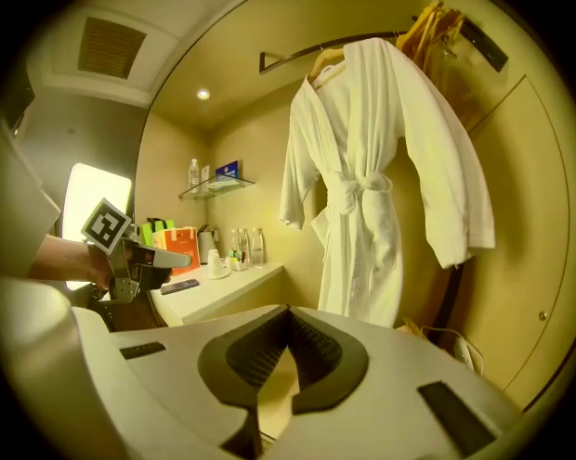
<question>Please tell me whether the spot at 216,290 or the spot at 188,170 is farther from the camera.</question>
<answer>the spot at 188,170</answer>
<question>quick q: the spot at 216,275 farther from cam than the spot at 389,223? (yes/no)</question>
<answer>yes</answer>
<question>What's the depth of the spot at 342,260 in this frame?</question>
<answer>roughly 31.1cm</answer>
<question>Work out how far the spot at 211,117 is from the camera's viewpoint.</question>
<answer>roughly 89.4cm</answer>
<question>In the actual world, the spot at 391,282 is how far from the spot at 216,290?</question>
<answer>roughly 56.6cm</answer>
